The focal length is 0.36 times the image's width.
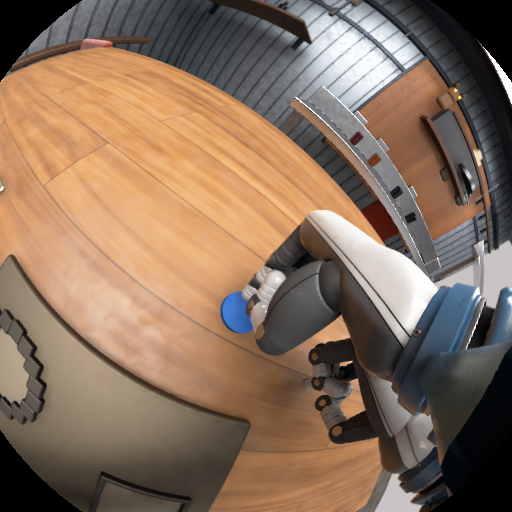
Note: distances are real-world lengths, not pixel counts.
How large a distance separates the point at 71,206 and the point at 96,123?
0.217m

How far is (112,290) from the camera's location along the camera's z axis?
0.160 m

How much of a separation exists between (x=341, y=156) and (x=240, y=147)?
218.7cm

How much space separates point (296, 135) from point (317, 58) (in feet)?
3.765

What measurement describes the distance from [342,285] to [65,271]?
260 mm

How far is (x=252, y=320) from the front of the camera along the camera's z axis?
0.533ft

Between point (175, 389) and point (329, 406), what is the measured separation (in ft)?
0.597

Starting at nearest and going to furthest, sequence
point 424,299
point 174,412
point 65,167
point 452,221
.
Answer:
1. point 424,299
2. point 174,412
3. point 65,167
4. point 452,221

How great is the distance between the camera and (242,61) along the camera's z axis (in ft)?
4.752

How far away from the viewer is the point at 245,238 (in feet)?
0.981

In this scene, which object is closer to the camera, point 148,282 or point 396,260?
point 396,260

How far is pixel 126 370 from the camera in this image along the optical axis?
128 mm

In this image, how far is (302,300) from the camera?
10.1cm

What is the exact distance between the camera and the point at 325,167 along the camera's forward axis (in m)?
2.289

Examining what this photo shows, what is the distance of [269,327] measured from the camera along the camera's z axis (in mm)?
122

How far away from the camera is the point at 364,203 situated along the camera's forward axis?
95.73 inches

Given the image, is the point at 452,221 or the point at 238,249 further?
the point at 452,221

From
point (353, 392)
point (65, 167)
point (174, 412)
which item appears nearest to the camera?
point (174, 412)

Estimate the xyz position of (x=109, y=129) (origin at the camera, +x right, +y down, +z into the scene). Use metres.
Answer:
(-0.280, -0.242, 0.218)

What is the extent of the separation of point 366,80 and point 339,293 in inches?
104.74

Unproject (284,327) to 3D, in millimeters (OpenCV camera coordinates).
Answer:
(18, 45, 111)

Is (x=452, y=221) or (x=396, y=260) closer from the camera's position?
(x=396, y=260)

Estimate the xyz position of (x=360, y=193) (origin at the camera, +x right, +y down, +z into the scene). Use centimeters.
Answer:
(154.2, -92.2, 234.9)
